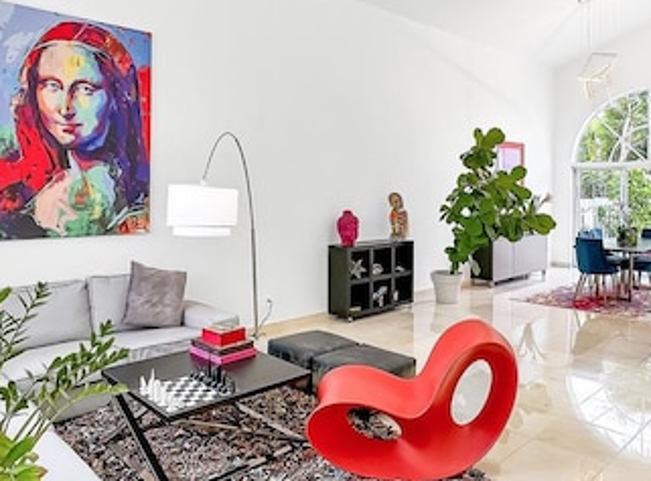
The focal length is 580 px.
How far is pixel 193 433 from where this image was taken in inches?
136

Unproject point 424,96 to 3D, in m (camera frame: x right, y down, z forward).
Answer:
(1.28, -1.86, 7.20)

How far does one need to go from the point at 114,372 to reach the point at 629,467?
2.73 m

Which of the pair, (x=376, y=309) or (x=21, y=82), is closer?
(x=21, y=82)

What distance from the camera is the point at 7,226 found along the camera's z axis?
4.05m

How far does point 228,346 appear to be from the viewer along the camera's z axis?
10.9 ft

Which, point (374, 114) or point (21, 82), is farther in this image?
point (374, 114)

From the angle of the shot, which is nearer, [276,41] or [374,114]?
[276,41]

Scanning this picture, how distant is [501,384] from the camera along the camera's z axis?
2.91m

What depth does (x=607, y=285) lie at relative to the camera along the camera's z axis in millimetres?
7978

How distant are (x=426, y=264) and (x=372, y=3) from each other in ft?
11.0

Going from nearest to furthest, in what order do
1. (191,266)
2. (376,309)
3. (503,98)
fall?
(191,266)
(376,309)
(503,98)

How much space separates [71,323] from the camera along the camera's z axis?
408 cm

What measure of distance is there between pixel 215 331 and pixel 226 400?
57 cm

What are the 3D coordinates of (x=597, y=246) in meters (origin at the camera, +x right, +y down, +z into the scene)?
(3.26, 0.05, 6.75)

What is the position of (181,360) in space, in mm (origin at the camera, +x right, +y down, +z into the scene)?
(-821, 673, 3494)

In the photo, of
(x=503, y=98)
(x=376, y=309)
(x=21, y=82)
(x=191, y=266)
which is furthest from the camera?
(x=503, y=98)

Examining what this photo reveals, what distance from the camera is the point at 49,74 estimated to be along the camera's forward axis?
410 cm

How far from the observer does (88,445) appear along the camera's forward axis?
332cm

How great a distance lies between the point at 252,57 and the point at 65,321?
272 centimetres

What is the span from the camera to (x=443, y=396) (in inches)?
108

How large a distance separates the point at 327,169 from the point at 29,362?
337cm

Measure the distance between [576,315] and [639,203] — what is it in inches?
162
